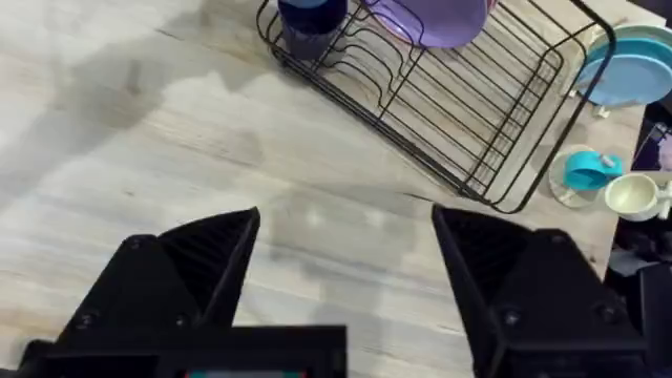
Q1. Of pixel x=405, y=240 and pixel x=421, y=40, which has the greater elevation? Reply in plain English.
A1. Pixel x=421, y=40 is higher.

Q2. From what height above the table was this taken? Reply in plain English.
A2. It's 20.7 inches up.

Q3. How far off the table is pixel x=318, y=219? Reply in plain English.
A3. Its height is 0.0 inches.

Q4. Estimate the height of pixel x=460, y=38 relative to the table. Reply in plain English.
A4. Its height is 2.9 inches.

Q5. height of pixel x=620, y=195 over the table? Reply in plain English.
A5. Its height is 3.9 inches.

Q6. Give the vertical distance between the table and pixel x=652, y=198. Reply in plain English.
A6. It's 5.7 inches up.

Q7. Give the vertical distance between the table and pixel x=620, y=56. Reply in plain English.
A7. Its height is 3.7 inches.

